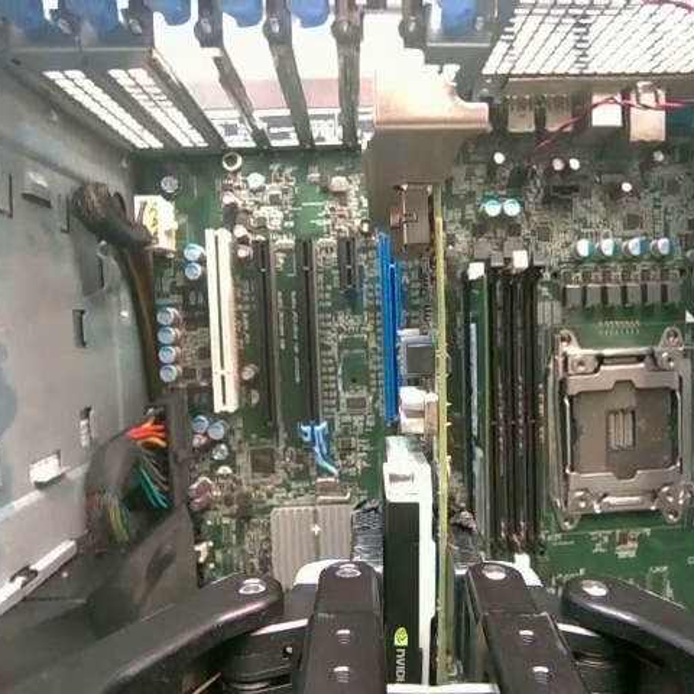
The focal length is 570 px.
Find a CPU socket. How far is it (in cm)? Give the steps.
Position in the image: (620, 441)
Edge pixels: (618, 349), (622, 510)
Span in the image = √((622 − 618)² + (510 − 349)²) = 161 px
Physical span ≈ 8.3 cm
Depth = focal length × physical span ÷ span in the image = 570 × 8.3 ÷ 161 = 29.4 cm
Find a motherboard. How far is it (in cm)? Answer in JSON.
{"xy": [613, 268], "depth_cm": 28.7}
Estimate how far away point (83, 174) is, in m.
0.225
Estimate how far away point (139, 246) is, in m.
0.230
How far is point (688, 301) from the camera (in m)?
0.290
